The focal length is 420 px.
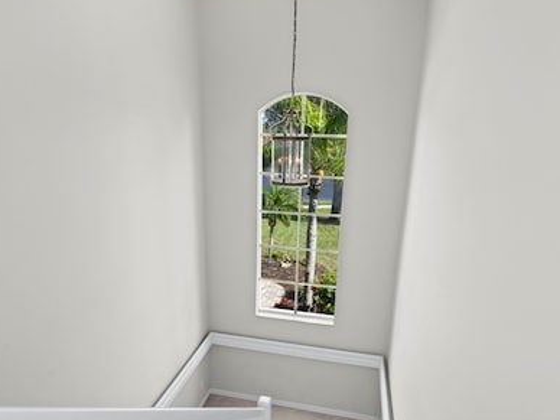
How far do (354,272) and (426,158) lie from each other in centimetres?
159

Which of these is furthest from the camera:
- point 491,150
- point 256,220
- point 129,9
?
point 256,220

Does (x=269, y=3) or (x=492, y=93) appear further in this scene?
(x=269, y=3)

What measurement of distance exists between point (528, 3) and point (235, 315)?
370 cm

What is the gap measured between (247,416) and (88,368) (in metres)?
1.06

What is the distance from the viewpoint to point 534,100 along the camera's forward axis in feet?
3.67

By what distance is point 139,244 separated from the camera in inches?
112

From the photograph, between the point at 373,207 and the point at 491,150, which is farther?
the point at 373,207

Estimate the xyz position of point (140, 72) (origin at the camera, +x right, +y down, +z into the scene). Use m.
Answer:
(-0.90, -0.87, 2.77)

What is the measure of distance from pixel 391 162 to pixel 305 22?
1341 mm

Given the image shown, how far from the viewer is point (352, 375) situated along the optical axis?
13.7 feet

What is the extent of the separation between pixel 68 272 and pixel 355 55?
2704 millimetres

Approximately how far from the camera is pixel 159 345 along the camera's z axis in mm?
3216

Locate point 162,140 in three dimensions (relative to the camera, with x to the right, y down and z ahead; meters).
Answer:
(-0.87, -0.50, 3.13)

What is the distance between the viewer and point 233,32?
3.70 m

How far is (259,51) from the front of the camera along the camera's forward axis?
369cm

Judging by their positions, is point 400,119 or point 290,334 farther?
point 290,334

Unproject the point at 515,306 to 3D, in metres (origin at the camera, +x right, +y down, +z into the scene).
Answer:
(0.61, 0.25, 1.09)

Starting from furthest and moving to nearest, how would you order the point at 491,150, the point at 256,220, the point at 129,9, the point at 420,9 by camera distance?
the point at 256,220
the point at 420,9
the point at 129,9
the point at 491,150

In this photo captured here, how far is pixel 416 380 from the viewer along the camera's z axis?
2.34 metres

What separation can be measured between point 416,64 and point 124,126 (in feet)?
7.44

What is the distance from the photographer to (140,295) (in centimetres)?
288

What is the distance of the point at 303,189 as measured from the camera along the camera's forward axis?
4.08 metres
